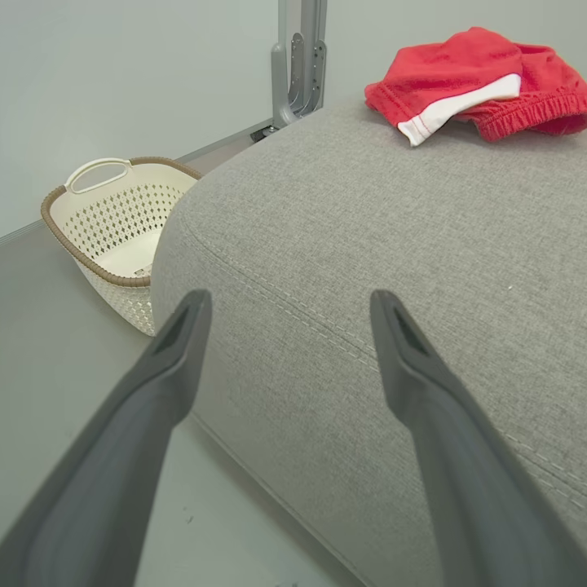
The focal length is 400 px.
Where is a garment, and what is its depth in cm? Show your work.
Position in the image: (479, 78)
Edges: (365, 91), (581, 77)
Size in pixels = √((581 - 365)² + (91 - 77)²) = 216 px
Real size ≈ 15.6 cm
Distance from the camera = focal length · real size / size in pixels = 400 · 15.6 / 216 = 28.9 cm
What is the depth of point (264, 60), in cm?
88.9
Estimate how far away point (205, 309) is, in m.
0.10
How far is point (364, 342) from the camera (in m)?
0.21
